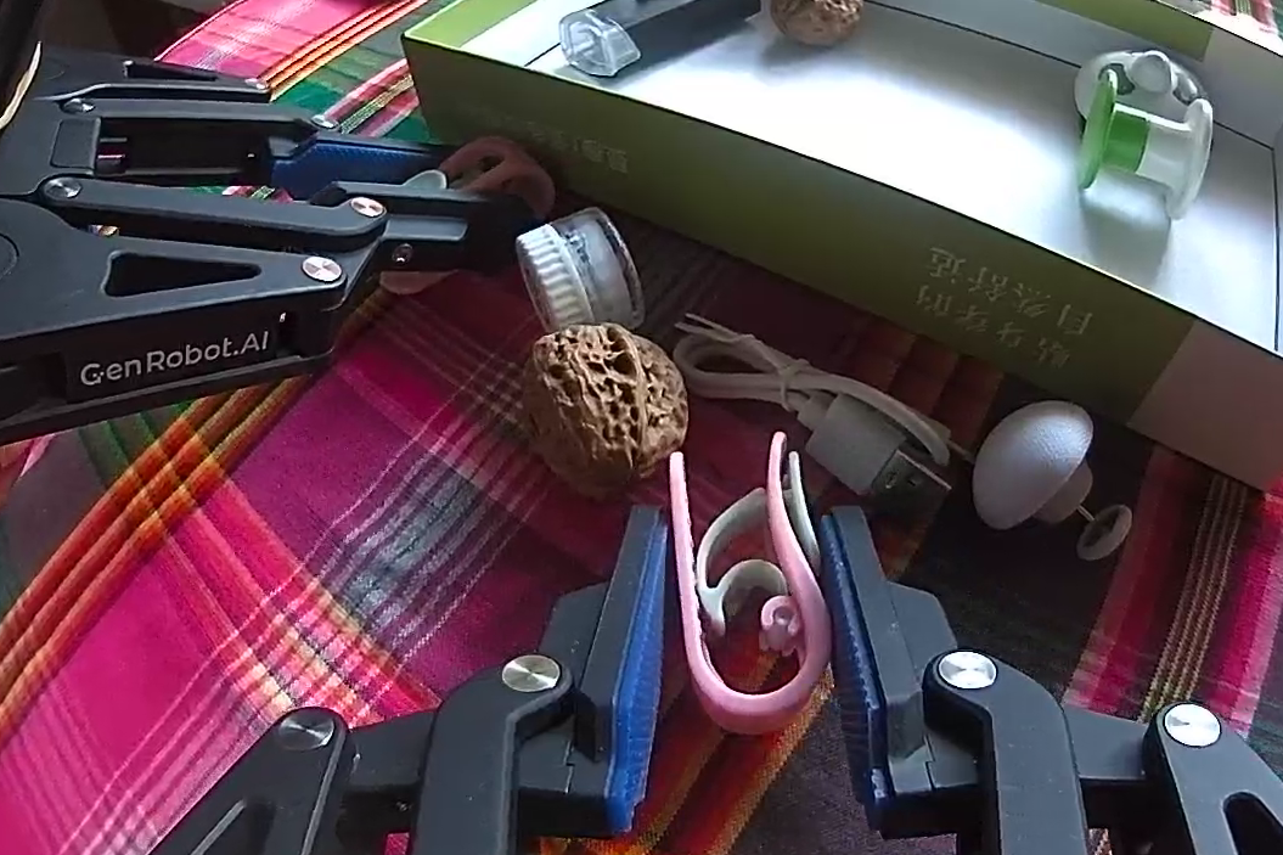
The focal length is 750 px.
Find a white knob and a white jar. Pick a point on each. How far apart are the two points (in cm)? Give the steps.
White knob: pixel (1036, 463), depth ≈ 11.4 cm
White jar: pixel (580, 263), depth ≈ 14.0 cm
Gap in the image plane ≈ 8.6 cm
Depth gap = 14.0 - 11.4 = 2.6 cm
Total distance = √(gap in the image plane² + depth gap²) = √(8.6² + 2.6²) = 9.0 cm
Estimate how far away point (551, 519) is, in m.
0.13
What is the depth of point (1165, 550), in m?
0.12
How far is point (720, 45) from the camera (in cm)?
23.4
